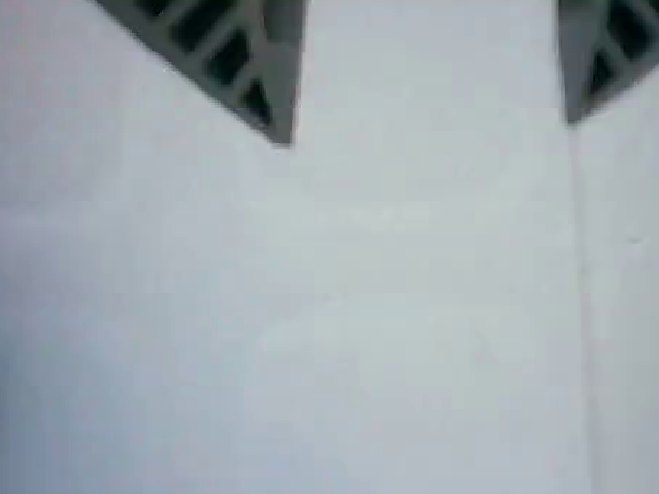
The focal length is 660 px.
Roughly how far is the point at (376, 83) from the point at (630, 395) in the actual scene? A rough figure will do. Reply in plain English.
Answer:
Estimated: 15 centimetres.
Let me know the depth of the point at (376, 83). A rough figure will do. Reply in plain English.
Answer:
Estimated at 24 centimetres.
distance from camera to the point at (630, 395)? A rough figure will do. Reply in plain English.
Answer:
Depth: 24 centimetres.
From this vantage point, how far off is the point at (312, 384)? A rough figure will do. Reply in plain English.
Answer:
Estimated at 25 centimetres.
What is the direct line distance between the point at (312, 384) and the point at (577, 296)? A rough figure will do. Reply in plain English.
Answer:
Looks like 10 centimetres.
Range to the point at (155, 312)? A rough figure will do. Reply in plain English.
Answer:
It's 24 centimetres away.
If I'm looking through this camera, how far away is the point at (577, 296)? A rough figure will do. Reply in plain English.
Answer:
24 centimetres from the camera.
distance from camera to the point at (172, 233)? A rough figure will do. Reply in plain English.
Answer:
Somewhere near 24 centimetres.
